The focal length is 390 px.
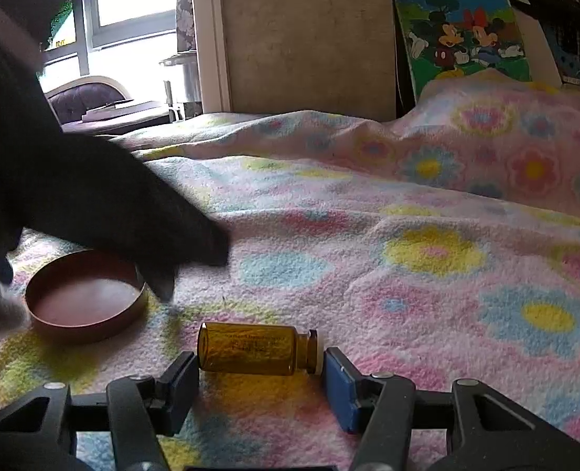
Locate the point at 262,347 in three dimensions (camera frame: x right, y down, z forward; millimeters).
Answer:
(-9, 38, 130)

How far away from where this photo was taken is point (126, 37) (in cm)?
164.9

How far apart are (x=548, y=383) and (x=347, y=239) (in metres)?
0.150

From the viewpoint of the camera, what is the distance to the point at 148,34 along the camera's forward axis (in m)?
1.638

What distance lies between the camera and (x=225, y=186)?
1.180ft

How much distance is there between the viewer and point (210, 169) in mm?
428

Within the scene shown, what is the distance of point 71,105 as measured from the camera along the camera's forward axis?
1546mm

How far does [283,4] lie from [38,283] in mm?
687

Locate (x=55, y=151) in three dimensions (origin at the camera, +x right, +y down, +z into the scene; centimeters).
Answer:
(-6.0, -2.3, 8.7)

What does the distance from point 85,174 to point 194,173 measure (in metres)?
0.319

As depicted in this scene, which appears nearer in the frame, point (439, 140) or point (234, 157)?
point (439, 140)

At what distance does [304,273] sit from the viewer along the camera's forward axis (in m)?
0.215

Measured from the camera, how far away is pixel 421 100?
22.32 inches

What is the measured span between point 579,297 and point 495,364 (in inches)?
3.25

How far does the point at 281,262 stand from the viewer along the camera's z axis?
0.745 ft

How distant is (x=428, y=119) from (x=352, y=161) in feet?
0.416

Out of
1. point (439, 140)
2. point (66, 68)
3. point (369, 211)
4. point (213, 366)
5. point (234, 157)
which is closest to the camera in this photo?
point (213, 366)

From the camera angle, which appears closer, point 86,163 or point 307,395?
point 86,163

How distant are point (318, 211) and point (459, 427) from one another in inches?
8.15

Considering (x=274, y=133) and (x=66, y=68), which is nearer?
(x=274, y=133)

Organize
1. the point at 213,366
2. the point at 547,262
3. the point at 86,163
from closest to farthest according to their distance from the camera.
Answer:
the point at 86,163, the point at 213,366, the point at 547,262

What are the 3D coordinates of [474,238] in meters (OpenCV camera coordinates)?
(0.116, 0.000, 0.227)

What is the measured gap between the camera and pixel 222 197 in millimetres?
335
